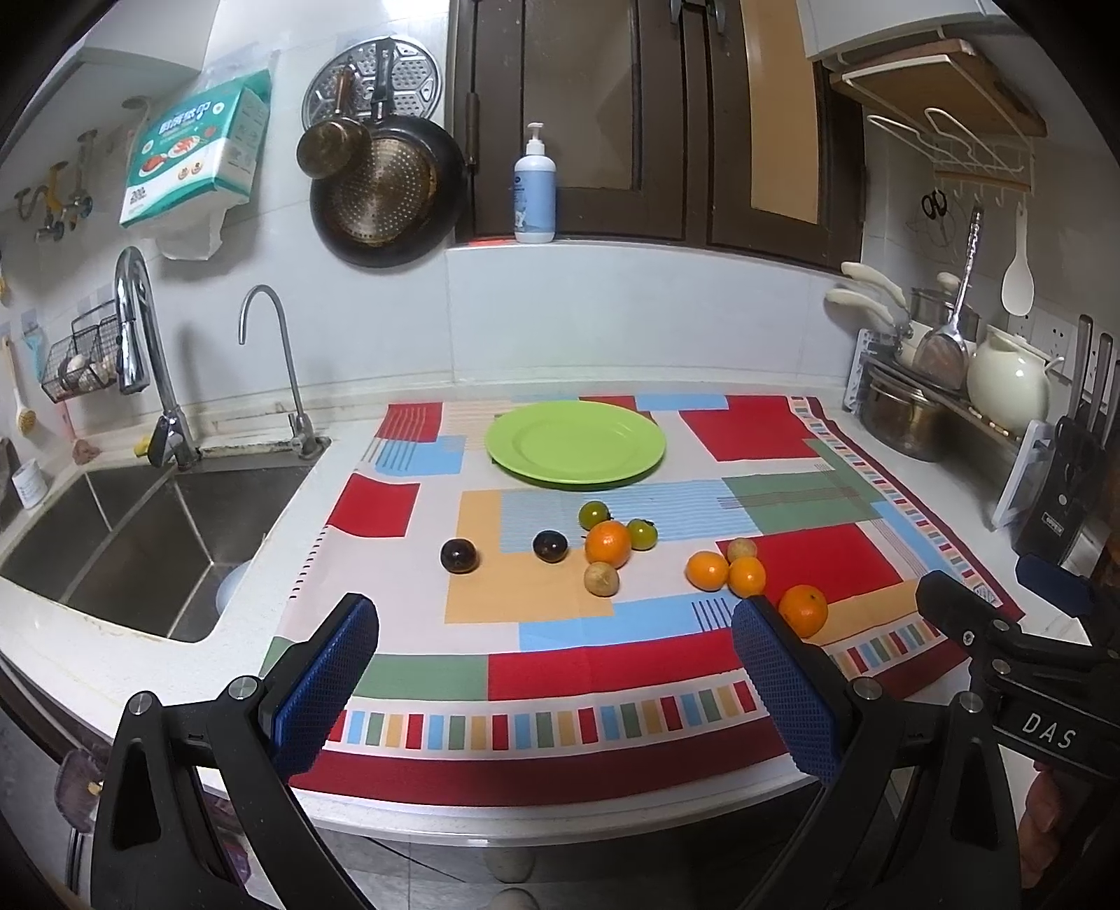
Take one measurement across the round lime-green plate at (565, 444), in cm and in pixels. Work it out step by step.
Actual size: about 21.7 cm
Edges: (485, 443), (665, 443)
Size in pixels = 665 - 485 = 180 px
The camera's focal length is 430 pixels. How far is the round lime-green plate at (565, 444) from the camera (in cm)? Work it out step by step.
Depth = focal length * actual size / size in pixels = 430 * 21.7 / 180 = 51.8 cm
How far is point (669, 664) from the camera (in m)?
0.27
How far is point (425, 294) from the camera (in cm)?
55.6
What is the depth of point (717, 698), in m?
0.24
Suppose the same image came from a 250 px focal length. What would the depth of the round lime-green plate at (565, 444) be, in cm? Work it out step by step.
Depth = focal length * actual size / size in pixels = 250 * 21.7 / 180 = 30.1 cm
